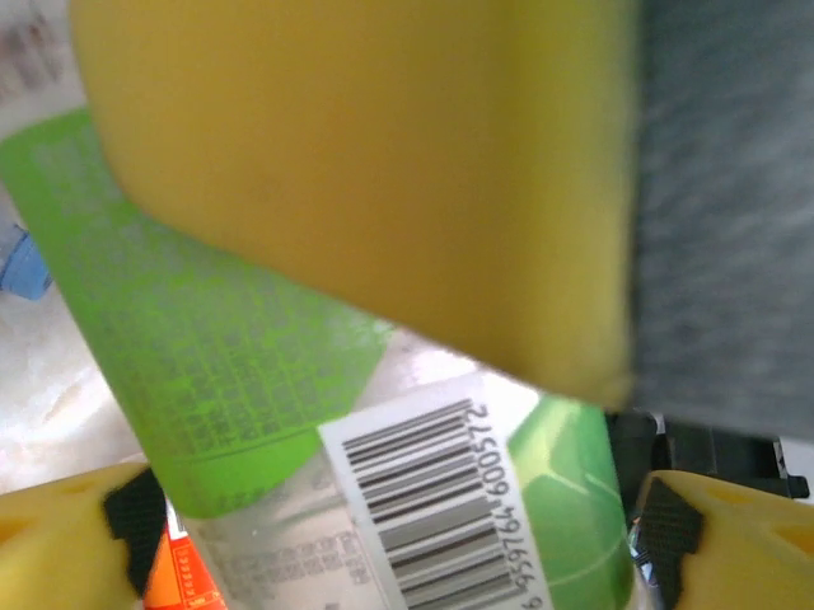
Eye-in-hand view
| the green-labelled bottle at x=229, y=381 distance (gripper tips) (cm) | 5.9 |
